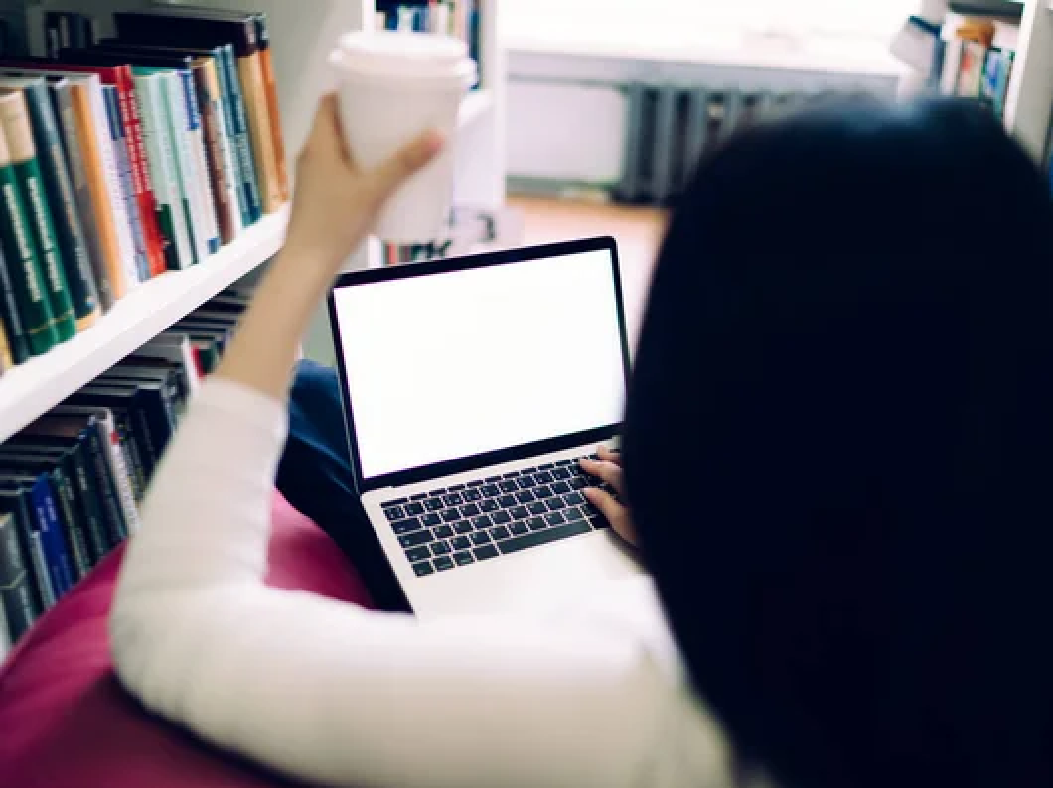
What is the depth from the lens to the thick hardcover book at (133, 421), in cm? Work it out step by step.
Opposite edges: (66, 398), (147, 480)
Real span across the line of sight ≈ 12.8 cm
Span in the image = sqrt((147 - 66)^2 + (480 - 398)^2) = 115 px
Focal length ≈ 980 px
Distance = focal length * real span / span in the image = 980 * 12.8 / 115 = 109.1 cm
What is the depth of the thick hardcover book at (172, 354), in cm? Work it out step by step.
Opposite edges: (142, 346), (195, 387)
Real span across the line of sight ≈ 8.1 cm
Span in the image = sqrt((195 - 142)^2 + (387 - 346)^2) = 67 px
Distance = focal length * real span / span in the image = 980 * 8.1 / 67 = 118.5 cm
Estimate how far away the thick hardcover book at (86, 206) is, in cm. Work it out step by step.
Opposite edges: (64, 77), (115, 301)
Real span across the line of sight ≈ 21.7 cm
Span in the image = sqrt((115 - 64)^2 + (301 - 77)^2) = 230 px
Distance = focal length * real span / span in the image = 980 * 21.7 / 230 = 92.5 cm
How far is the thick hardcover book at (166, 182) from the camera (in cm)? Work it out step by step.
Opposite edges: (147, 73), (182, 268)
Real span across the line of sight ≈ 21.8 cm
Span in the image = sqrt((182 - 147)^2 + (268 - 73)^2) = 198 px
Distance = focal length * real span / span in the image = 980 * 21.8 / 198 = 107.9 cm
